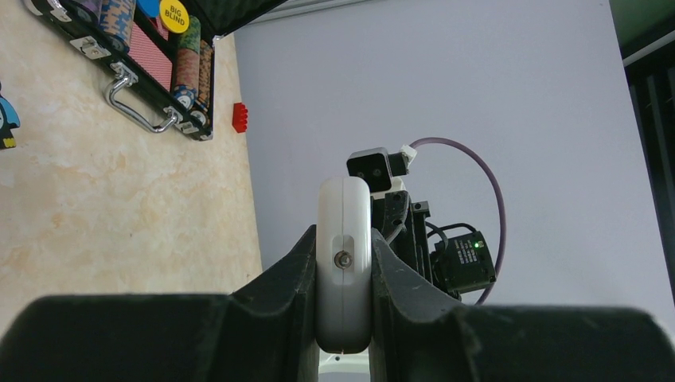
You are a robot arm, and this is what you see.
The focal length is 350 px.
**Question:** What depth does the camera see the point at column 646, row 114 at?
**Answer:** Roughly 212.1 centimetres.

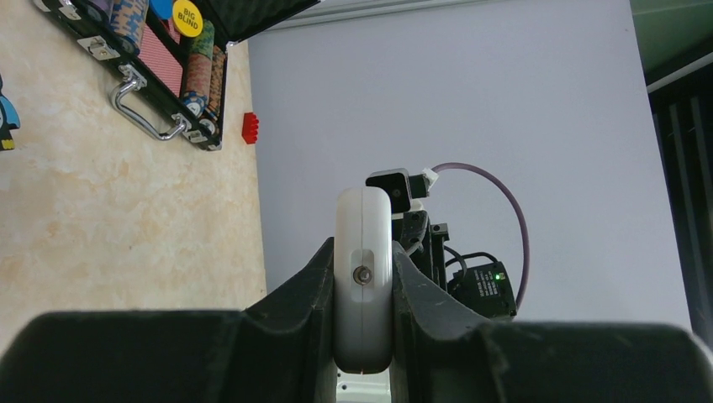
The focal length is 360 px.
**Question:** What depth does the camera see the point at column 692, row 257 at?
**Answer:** Roughly 207.4 centimetres.

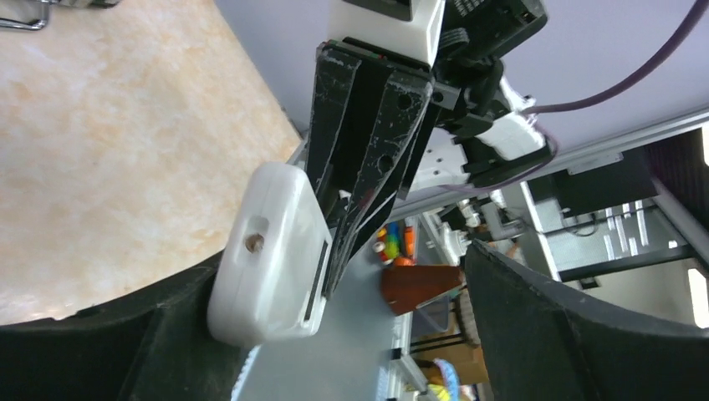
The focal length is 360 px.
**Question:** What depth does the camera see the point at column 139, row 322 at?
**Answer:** Roughly 6.9 centimetres.

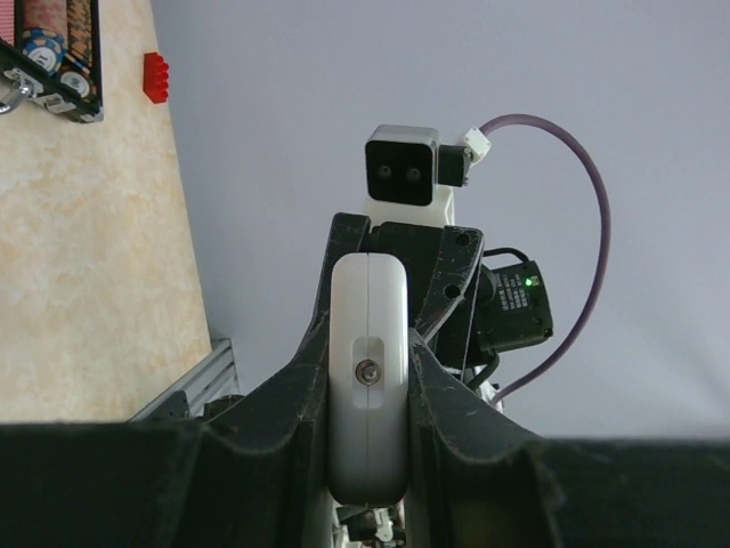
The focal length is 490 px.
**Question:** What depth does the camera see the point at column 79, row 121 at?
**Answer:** Roughly 51.0 centimetres.

